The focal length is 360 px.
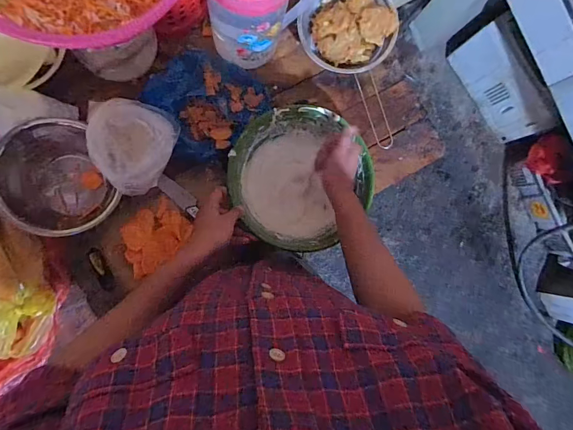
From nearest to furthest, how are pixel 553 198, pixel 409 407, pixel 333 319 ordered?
1. pixel 409 407
2. pixel 333 319
3. pixel 553 198

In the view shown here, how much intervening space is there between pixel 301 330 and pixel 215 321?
7.3 centimetres

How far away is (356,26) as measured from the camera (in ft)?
2.084

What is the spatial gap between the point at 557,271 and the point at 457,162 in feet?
2.236

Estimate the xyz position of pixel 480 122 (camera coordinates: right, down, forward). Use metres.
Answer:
(0.897, -0.430, 1.673)

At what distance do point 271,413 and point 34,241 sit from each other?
0.552 metres

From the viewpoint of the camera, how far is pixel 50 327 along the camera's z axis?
0.580 m

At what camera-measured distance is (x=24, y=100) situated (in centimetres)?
54.2

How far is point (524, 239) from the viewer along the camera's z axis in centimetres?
166.7

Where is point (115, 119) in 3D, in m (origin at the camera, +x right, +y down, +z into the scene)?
(-0.249, -0.138, 0.526)

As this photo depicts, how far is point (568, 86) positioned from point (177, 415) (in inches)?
55.46

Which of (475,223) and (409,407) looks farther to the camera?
(475,223)

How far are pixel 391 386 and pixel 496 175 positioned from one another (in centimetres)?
173.7

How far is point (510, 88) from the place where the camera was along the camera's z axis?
4.883ft

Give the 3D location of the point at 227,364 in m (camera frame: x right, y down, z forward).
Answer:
(-0.044, 0.112, 0.270)

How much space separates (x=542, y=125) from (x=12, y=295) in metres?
1.758

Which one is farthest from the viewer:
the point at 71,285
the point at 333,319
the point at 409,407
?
the point at 71,285

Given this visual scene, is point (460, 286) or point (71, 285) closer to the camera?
point (71, 285)

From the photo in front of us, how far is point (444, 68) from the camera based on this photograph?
64.75 inches

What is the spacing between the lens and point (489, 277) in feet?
5.494

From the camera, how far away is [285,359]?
0.270m

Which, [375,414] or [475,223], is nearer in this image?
[375,414]

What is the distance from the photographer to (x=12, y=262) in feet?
1.887
